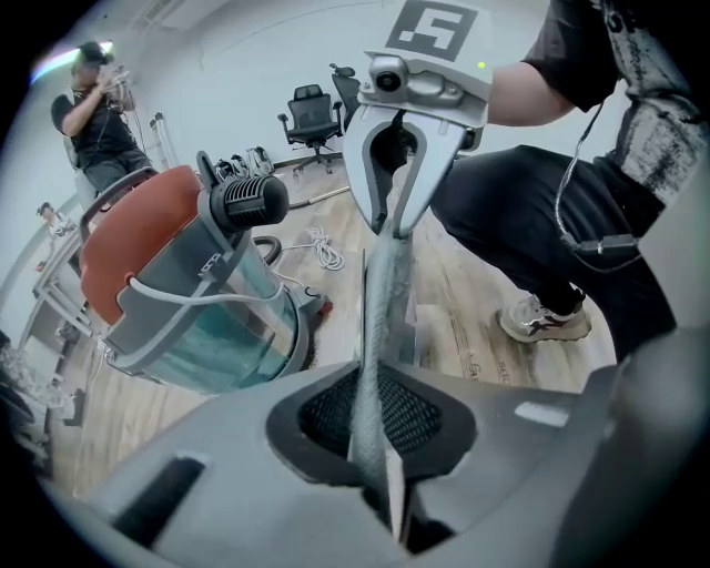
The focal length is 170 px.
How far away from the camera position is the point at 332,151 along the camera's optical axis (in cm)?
200.8

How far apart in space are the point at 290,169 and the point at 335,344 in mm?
2448

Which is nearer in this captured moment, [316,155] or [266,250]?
[266,250]

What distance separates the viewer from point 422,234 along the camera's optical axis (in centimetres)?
71.1

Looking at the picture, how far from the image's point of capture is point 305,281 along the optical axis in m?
0.572

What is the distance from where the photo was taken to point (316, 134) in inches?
51.56

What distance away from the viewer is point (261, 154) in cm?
183.5

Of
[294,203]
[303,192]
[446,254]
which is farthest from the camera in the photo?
[303,192]

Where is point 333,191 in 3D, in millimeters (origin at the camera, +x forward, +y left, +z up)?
(1104, 194, 632)

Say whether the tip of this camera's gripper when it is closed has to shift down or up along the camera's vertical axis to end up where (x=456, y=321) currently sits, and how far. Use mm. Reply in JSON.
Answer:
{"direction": "down", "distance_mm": 63}

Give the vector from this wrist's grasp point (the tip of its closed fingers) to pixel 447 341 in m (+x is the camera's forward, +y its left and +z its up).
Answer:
(0.287, -0.219, -0.106)

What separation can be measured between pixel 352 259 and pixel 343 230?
21.3 centimetres

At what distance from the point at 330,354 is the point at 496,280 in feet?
1.994

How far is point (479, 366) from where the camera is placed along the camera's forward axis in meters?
0.338

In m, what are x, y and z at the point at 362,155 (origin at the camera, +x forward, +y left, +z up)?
(0.128, -0.001, 0.109)

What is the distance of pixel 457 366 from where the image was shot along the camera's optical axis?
0.347m

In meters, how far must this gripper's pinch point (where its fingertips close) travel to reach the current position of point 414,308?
0.395

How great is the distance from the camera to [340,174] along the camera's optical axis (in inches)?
57.76

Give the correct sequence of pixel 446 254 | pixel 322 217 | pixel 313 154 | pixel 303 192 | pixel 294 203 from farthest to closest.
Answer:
pixel 313 154 → pixel 303 192 → pixel 294 203 → pixel 322 217 → pixel 446 254

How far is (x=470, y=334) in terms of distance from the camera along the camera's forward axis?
0.399 m

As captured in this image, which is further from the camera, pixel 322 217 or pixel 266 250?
pixel 322 217

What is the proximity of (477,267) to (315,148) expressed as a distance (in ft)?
6.271

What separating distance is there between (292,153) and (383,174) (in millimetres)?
2781

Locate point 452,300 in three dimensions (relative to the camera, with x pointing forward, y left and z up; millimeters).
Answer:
(480, -282, -61)

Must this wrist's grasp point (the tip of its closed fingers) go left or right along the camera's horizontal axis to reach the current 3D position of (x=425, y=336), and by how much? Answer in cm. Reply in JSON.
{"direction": "right", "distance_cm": 16.2}

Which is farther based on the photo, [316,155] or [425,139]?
[316,155]

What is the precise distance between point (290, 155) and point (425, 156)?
9.335 feet
